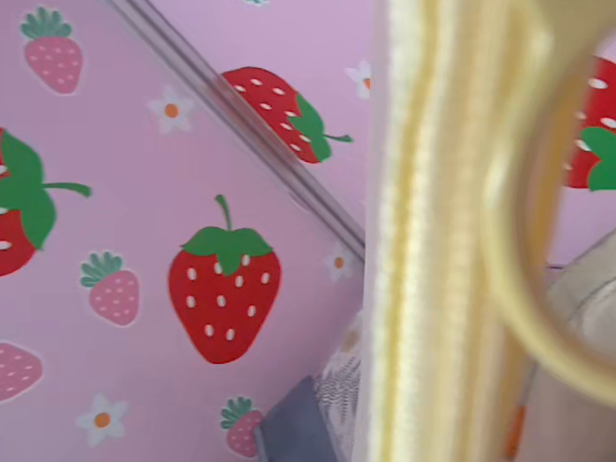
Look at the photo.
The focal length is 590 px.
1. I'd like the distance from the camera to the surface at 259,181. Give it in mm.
About 926 mm from the camera.
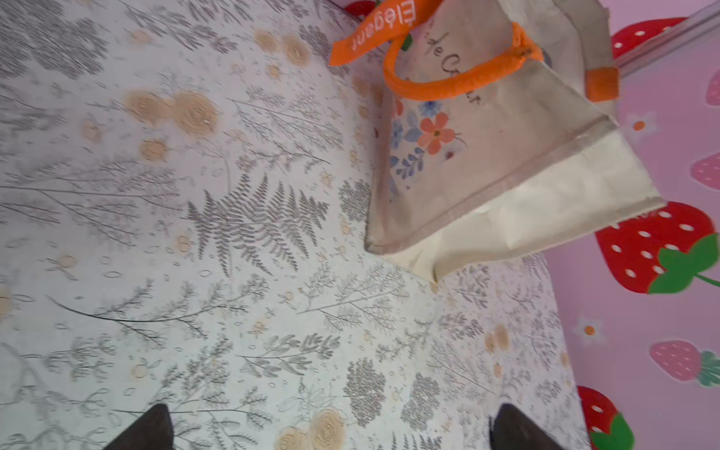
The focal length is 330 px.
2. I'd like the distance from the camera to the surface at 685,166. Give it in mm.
About 637 mm from the camera.
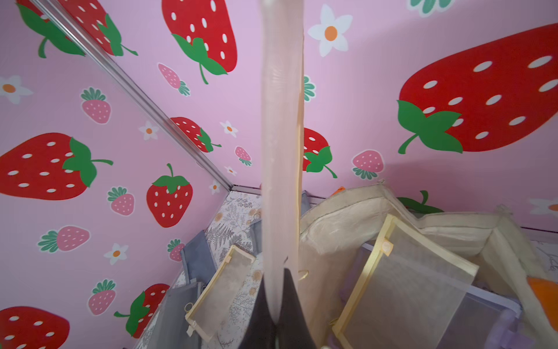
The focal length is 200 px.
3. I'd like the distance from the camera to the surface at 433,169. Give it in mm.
About 371 mm from the camera.
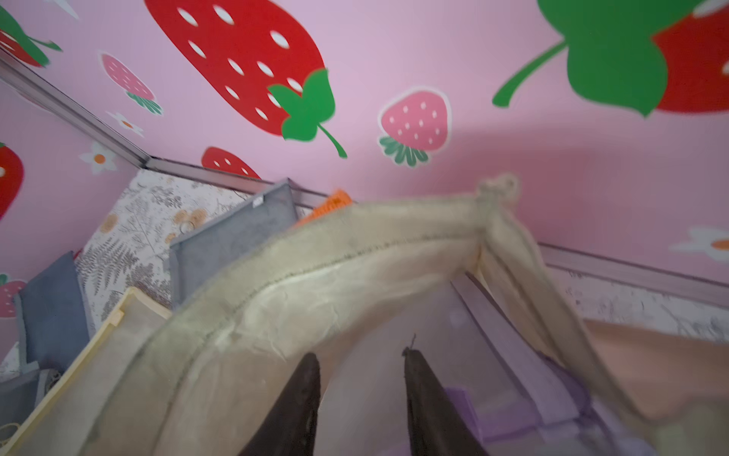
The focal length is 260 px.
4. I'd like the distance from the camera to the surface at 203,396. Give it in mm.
About 143 mm from the camera.
